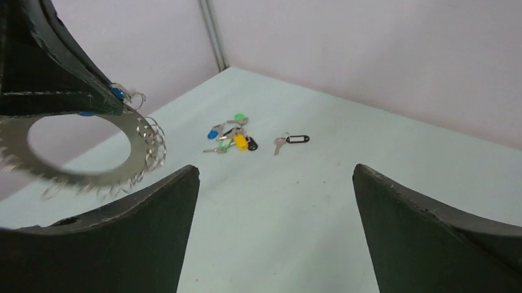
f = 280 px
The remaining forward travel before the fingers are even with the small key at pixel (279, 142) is 28.5 cm.
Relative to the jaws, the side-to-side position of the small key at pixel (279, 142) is 0.5 cm to the right.
